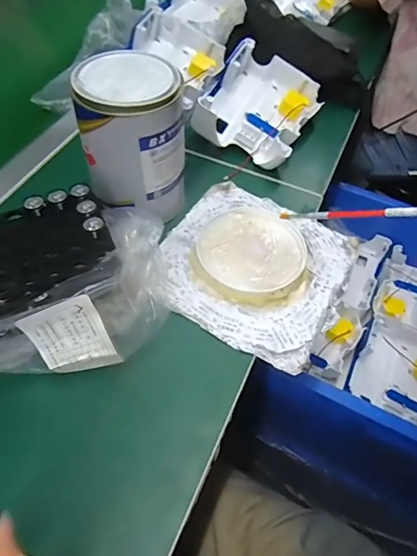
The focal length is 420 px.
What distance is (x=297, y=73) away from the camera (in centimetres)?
62.1

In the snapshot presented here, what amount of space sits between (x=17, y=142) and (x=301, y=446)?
1034mm

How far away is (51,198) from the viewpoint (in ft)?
1.286

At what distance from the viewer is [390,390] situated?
64.4 centimetres

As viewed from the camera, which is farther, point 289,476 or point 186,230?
point 289,476

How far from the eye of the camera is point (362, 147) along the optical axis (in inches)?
36.19

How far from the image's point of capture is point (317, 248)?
1.570 feet

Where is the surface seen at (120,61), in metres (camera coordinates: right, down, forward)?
(-0.088, -0.215, 0.416)

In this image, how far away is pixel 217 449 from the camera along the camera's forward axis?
0.346 m

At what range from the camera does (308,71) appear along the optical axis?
2.055 feet

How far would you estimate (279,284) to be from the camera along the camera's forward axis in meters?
0.432

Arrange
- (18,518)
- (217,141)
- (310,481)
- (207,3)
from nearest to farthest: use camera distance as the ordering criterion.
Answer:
(18,518) → (217,141) → (207,3) → (310,481)

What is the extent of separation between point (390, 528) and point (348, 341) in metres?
0.415

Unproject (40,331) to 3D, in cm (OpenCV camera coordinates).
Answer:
(-13.7, 4.3, 34.2)

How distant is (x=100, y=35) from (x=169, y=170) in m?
0.337

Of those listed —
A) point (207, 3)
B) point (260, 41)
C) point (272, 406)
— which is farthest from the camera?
point (207, 3)

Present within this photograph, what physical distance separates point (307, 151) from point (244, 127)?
11.0 centimetres

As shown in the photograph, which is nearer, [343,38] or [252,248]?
[252,248]

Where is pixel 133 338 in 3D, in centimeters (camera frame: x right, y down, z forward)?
(-6.7, 5.4, 37.4)

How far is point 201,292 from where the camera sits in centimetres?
43.6

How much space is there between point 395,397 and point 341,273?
293mm

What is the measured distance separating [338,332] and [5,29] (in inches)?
49.07

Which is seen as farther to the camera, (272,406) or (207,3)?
(207,3)
